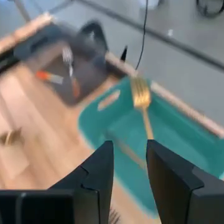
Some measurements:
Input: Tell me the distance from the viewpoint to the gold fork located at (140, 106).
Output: The gold fork located at (140, 106) sits 340 mm from the camera.
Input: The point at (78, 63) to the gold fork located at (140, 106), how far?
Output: Straight-line distance, the point at (78, 63) to the gold fork located at (140, 106): 249 mm.
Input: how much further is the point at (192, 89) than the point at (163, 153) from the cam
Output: Behind the point at (163, 153), at a greater camera distance, sits the point at (192, 89), by 1327 mm.
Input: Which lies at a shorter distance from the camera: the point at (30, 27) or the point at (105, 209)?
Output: When the point at (30, 27) and the point at (105, 209) are compared by distance to the camera, the closer is the point at (105, 209).
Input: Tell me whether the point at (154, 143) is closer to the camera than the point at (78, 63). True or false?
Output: True.
